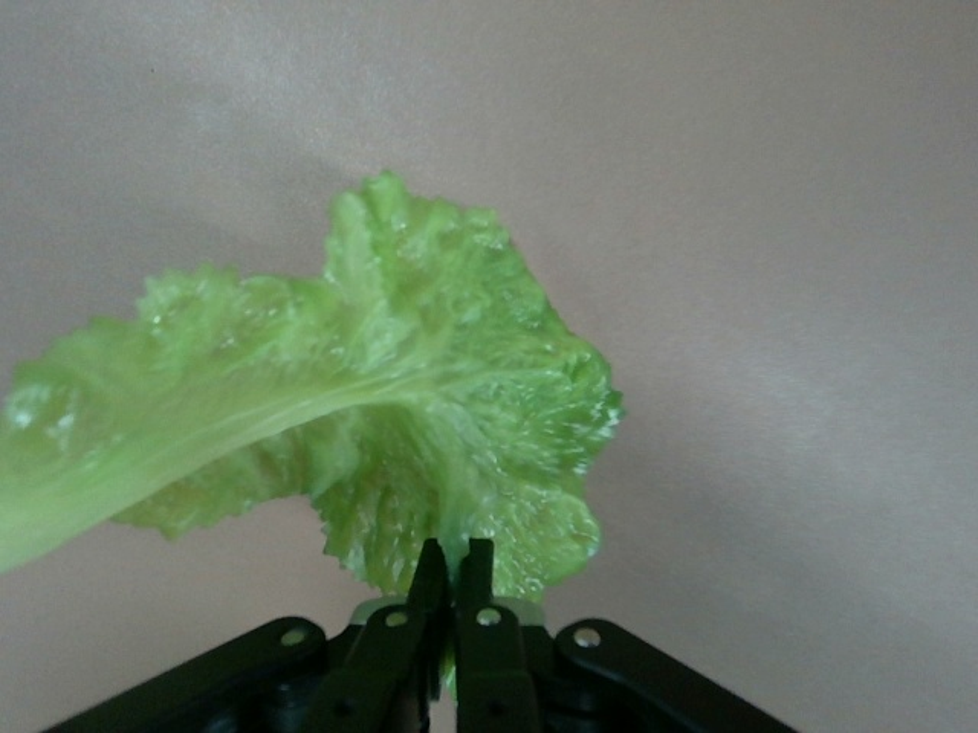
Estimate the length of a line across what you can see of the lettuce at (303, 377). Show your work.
Physical size ≈ 13.6 cm
Edge pixels: (27, 362), (619, 396)
Size in pixels = √((619 - 27)² + (396 - 362)²) = 593 px
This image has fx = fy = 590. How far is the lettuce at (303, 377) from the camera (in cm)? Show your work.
Distance = focal length · physical size / size in pixels = 590 · 13.6 / 593 = 13.5 cm
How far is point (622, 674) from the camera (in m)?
0.100
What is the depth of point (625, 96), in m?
0.184
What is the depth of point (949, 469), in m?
0.206
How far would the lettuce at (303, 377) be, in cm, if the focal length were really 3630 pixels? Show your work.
Distance = focal length · physical size / size in pixels = 3630 · 13.6 / 593 = 83.3 cm
